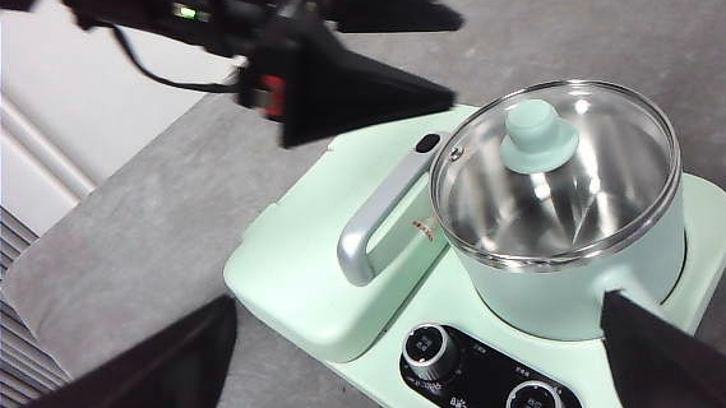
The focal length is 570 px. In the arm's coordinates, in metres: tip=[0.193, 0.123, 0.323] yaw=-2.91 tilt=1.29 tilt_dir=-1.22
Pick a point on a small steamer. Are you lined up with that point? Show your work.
Small steamer: pixel (574, 278)
Going straight down, the gripper lands: below the image
Offset right in the image ≈ 0.027 m
Offset up in the image ≈ 0.139 m
Image right, in the arm's axes = (cos(yaw), sin(yaw)) = (cos(-2.91), sin(-2.91)) = (-0.973, -0.230)
Image up, in the arm's axes = (-sin(yaw), cos(yaw)) = (0.230, -0.973)
Move = offset right × image right + offset up × image up = 0.027 × (-0.973, -0.230) + 0.139 × (0.230, -0.973) = (0.006, -0.141) m
Target = tip + move = (0.193, 0.123) + (0.006, -0.141) = (0.199, -0.018) m
Length of the move = √(0.006² + (-0.141)²) = 0.141 m
Lined up (within 0.02 m)? 0.141 ≥ 0.02, so no
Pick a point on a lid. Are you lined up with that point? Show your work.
Lid: pixel (555, 177)
Going straight down, the gripper lands: below the image
Offset right in the image ≈ 0.033 m
Offset up in the image ≈ 0.192 m
Image right, in the arm's axes = (cos(yaw), sin(yaw)) = (cos(-2.91), sin(-2.91)) = (-0.973, -0.230)
Image up, in the arm's axes = (-sin(yaw), cos(yaw)) = (0.230, -0.973)
Move = offset right × image right + offset up × image up = 0.033 × (-0.973, -0.230) + 0.192 × (0.230, -0.973) = (0.012, -0.194) m
Target = tip + move = (0.193, 0.123) + (0.012, -0.194) = (0.205, -0.071) m
Length of the move = √(0.012² + (-0.194)²) = 0.194 m
Lined up (within 0.02 m)? 0.194 ≥ 0.02, so no
